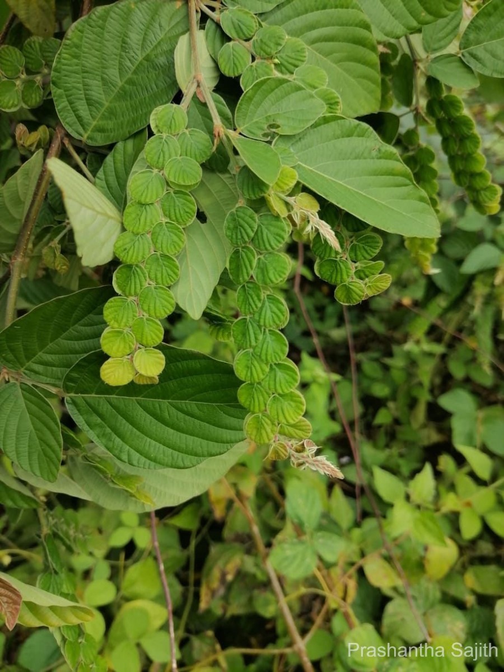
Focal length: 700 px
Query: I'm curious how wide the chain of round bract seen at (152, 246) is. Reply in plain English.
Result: Width-wise, the chain of round bract seen at (152, 246) comes in at 2.8 cm.
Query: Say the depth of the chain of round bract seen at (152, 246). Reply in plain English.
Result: From the viewpoint of this photo, the chain of round bract seen at (152, 246) is 31.1 cm away.
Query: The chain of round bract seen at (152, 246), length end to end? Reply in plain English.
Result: From one end to the other, the chain of round bract seen at (152, 246) is roughly 12.5 cm.
